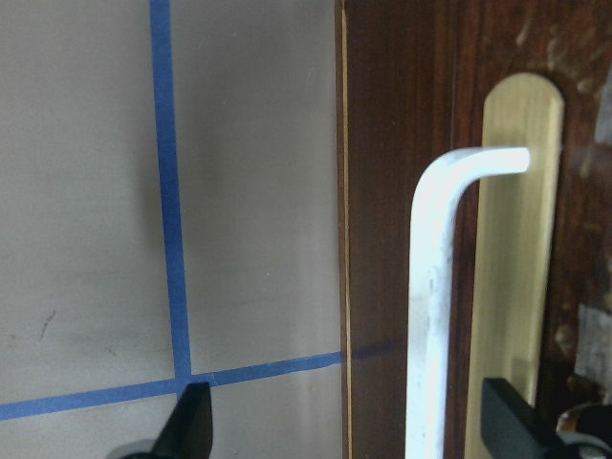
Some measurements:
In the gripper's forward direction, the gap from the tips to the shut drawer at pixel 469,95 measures 0.3 inches.
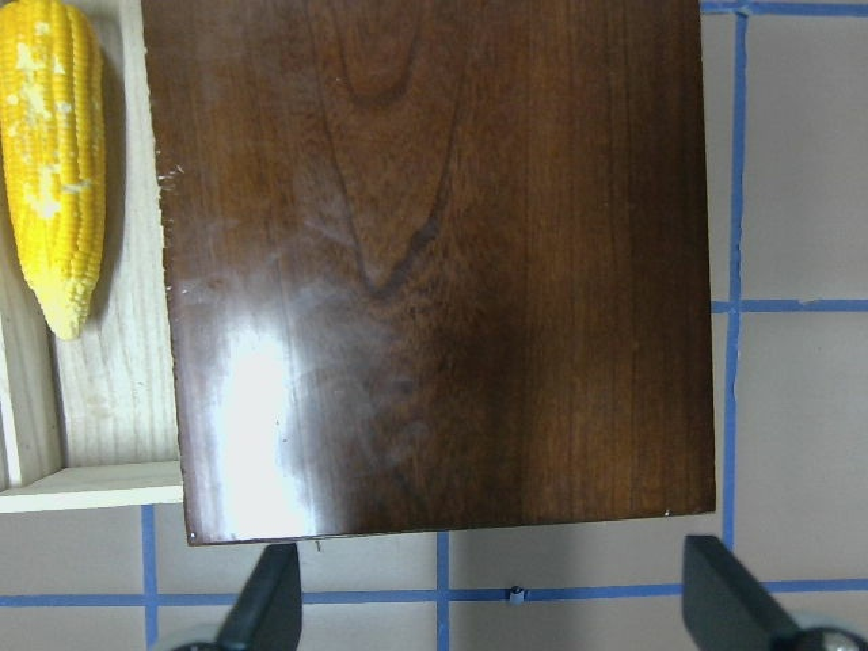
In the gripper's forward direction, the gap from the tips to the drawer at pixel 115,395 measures 9.1 inches.
